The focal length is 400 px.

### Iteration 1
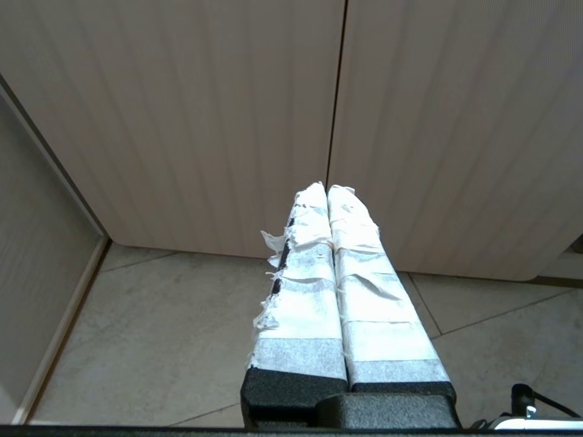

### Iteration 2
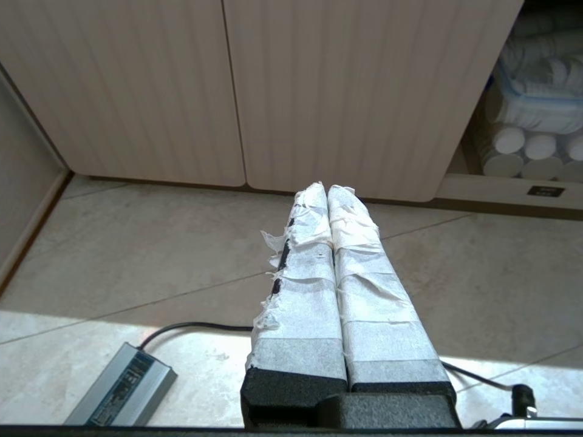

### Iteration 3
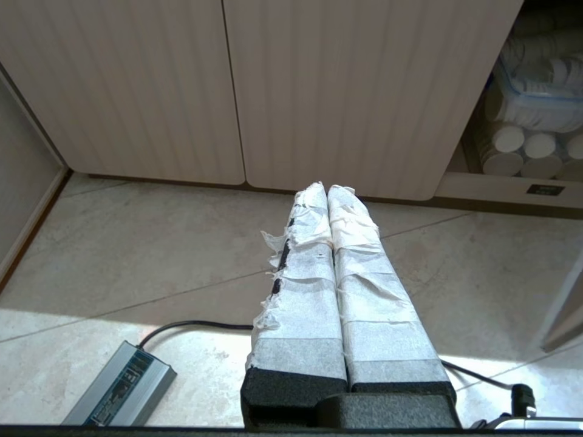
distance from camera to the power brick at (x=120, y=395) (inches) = 25.7
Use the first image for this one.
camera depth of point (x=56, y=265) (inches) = 28.6
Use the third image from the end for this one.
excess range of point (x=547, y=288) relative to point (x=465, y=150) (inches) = 12.3
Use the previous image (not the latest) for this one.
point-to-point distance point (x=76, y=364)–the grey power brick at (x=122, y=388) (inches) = 5.6
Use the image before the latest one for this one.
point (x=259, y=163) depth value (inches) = 34.2
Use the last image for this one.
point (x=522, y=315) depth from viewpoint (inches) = 31.3
